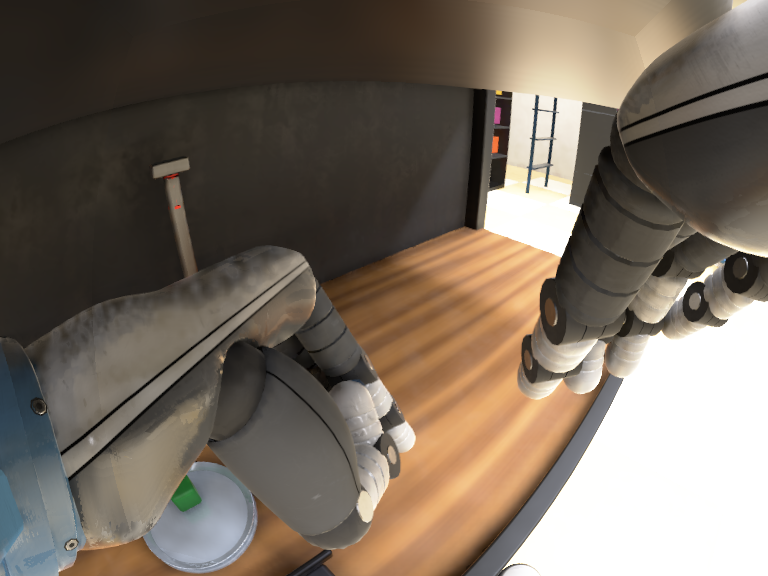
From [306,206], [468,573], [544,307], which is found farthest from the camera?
[306,206]

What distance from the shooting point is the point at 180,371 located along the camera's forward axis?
0.078 metres

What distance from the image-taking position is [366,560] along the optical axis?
0.256 meters

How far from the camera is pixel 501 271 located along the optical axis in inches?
28.17

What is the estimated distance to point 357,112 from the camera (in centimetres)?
57.7

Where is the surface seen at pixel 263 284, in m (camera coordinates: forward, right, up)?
(0.125, -0.042, 0.001)

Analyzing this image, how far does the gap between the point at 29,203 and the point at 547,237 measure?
3.625m

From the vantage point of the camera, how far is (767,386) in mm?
1388

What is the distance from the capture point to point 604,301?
3.43 inches

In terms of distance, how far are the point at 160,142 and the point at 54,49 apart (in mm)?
418

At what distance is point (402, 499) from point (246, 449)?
0.898ft

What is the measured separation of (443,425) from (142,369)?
36.9 centimetres

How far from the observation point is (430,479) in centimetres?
33.1

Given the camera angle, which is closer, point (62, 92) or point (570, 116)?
point (62, 92)

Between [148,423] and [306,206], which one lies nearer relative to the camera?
[148,423]

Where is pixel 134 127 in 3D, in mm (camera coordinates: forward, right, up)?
(351, -303, 195)

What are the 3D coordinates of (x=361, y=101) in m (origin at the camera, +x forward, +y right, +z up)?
(0.573, -0.038, 0.315)

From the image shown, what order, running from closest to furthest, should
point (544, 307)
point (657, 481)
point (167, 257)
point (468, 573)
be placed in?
point (544, 307)
point (468, 573)
point (167, 257)
point (657, 481)

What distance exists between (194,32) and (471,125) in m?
0.833

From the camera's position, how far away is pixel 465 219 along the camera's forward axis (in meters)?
0.921

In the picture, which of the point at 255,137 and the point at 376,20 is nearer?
the point at 376,20

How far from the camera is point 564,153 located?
562.5cm

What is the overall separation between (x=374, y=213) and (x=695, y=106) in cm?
67.4
